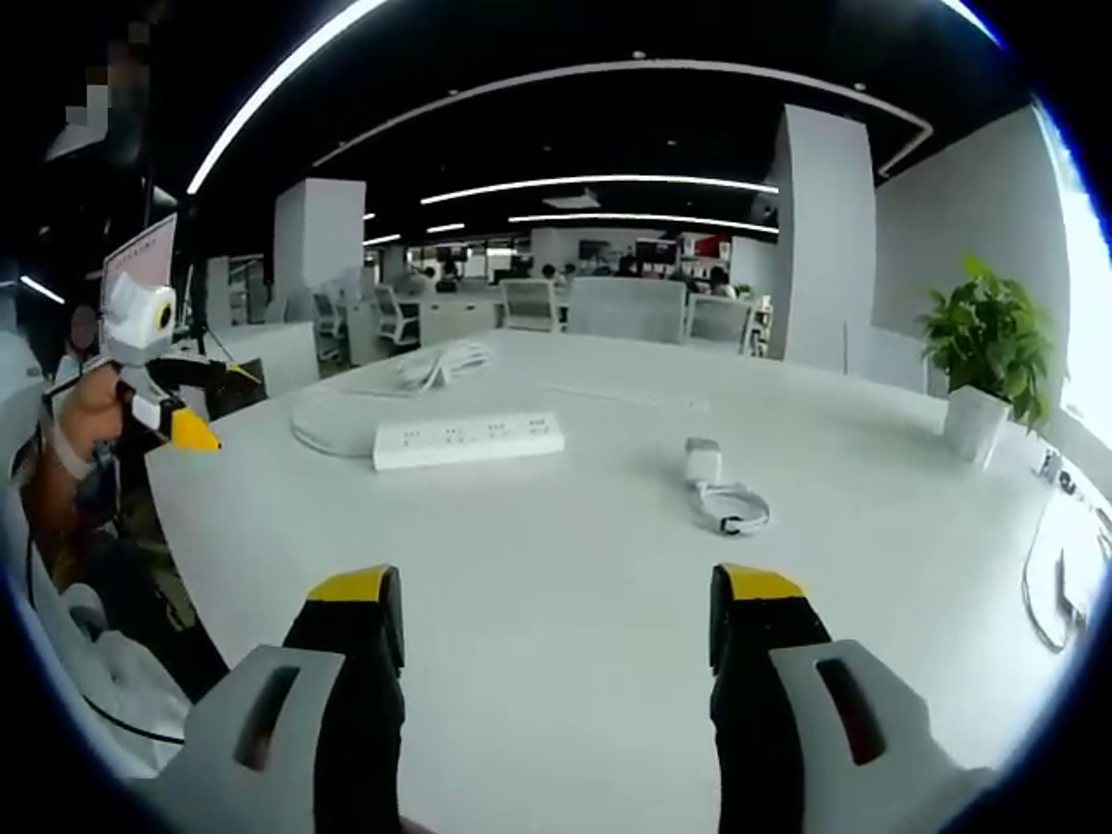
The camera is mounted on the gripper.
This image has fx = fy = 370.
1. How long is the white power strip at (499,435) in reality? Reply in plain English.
Measured end to end, the white power strip at (499,435) is approximately 7.9 inches.
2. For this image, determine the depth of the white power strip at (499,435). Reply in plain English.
The white power strip at (499,435) is at a depth of 15.0 inches.
